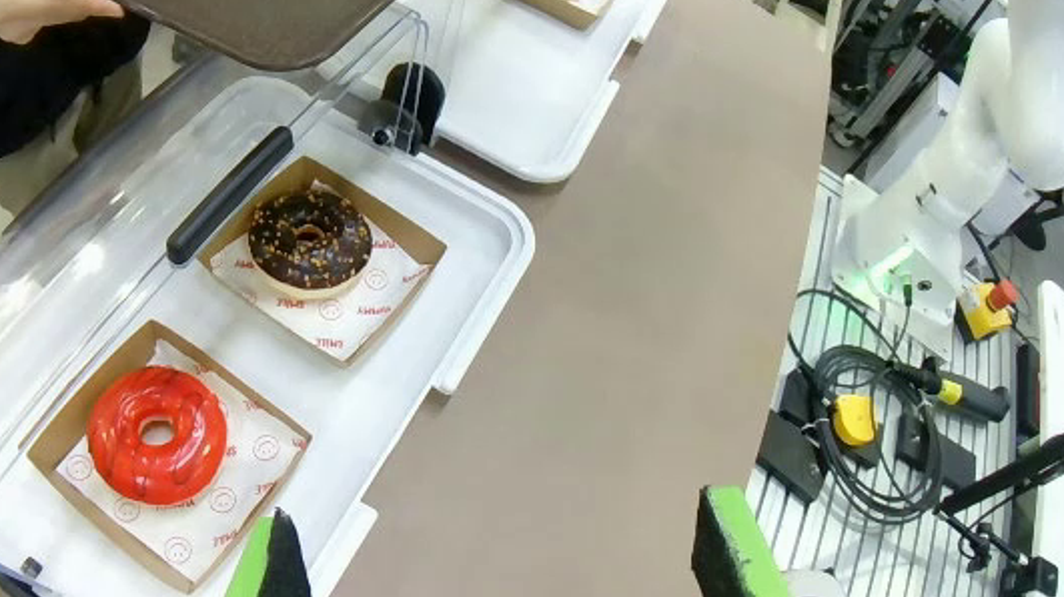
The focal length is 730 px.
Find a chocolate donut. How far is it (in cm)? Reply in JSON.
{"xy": [307, 237], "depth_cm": 52.8}
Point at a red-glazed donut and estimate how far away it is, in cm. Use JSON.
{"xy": [165, 473], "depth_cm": 42.0}
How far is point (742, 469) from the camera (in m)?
0.55
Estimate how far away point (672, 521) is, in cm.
51.2
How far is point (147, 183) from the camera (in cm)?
37.1
